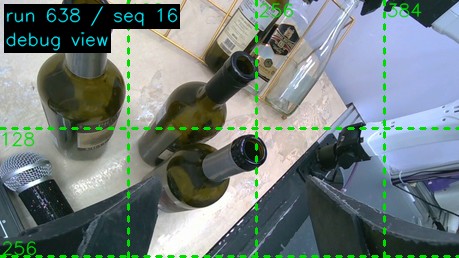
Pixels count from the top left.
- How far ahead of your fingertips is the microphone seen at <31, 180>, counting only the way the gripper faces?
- 8.4 centimetres
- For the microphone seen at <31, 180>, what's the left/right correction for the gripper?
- left by 26.0 centimetres
